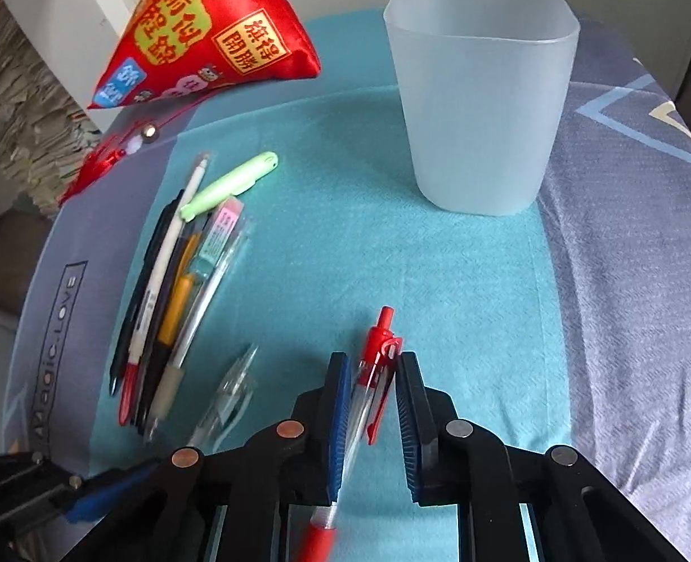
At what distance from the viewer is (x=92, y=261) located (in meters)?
0.22

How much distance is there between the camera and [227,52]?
21.2 cm

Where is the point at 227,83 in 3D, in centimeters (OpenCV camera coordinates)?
(-10.5, -16.9, 25.4)

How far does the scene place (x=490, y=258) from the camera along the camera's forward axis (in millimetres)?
146

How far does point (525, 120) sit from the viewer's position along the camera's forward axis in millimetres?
98

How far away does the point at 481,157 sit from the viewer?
0.12 m

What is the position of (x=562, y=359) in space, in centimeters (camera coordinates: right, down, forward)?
(8.8, 3.3, 11.9)

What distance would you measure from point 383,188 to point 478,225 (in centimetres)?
5.3

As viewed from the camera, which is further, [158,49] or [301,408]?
[158,49]

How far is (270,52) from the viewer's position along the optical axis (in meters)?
0.22

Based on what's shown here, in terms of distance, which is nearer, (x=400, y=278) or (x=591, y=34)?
(x=400, y=278)

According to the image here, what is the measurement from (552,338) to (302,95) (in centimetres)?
23.0

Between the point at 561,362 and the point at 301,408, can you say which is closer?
the point at 301,408

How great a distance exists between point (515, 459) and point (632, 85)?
0.28 m

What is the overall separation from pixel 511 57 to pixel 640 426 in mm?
146

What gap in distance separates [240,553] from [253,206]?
179 mm

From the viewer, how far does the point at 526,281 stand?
0.449 ft

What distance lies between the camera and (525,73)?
80mm

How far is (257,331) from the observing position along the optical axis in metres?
0.16

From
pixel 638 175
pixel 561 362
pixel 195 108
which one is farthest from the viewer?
pixel 195 108

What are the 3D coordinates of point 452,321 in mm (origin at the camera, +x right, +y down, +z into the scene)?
(44, 17, 139)

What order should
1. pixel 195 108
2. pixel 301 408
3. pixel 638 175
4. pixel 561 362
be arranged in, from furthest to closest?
pixel 195 108 > pixel 638 175 > pixel 561 362 > pixel 301 408

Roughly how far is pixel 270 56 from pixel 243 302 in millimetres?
189
